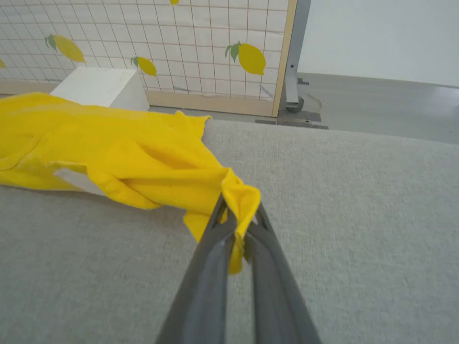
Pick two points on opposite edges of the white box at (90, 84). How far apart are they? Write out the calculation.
Physical span ≈ 25.3 cm
Endpoints: (62, 82), (144, 90)
Span in pixels = sqrt((144 - 62)^2 + (90 - 82)^2) = 82 px
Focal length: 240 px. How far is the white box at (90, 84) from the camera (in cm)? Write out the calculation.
Depth = focal length * physical span / span in pixels = 240 * 25.3 / 82 = 74.0 cm
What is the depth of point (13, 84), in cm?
89.6
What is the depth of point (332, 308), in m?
0.154
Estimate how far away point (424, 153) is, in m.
0.257
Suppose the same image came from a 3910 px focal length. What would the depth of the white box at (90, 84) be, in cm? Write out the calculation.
Depth = focal length * physical span / span in pixels = 3910 * 25.3 / 82 = 1206.4 cm
